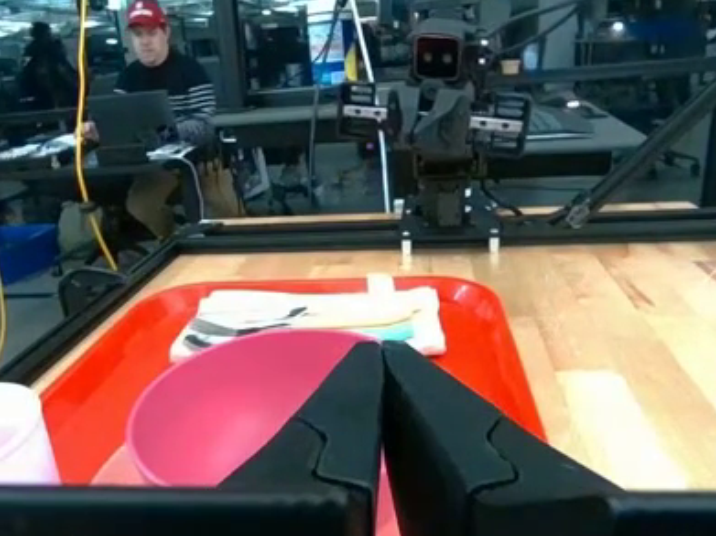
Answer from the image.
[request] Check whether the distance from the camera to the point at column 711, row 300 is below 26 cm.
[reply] No.
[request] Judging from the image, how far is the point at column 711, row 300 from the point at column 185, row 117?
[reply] ~2063 mm
